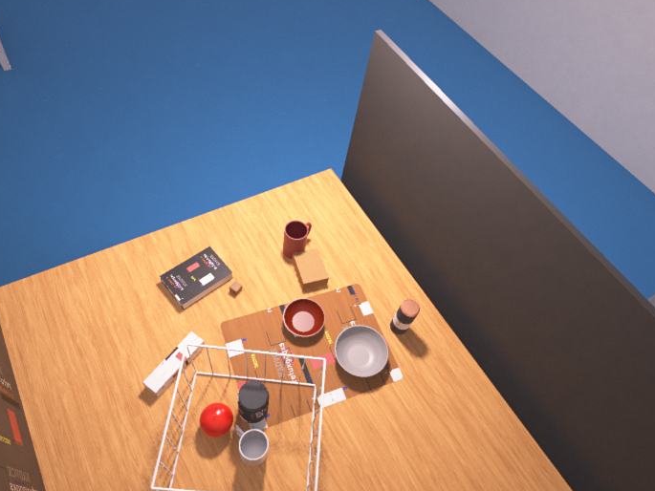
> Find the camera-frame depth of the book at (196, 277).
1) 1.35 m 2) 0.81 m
1)
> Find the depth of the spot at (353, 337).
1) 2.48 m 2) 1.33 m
2)
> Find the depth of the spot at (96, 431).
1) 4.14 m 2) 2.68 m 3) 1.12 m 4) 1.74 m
3)
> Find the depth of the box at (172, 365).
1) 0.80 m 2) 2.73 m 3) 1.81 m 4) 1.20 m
4)
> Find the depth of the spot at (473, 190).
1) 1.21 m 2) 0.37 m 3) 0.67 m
1)
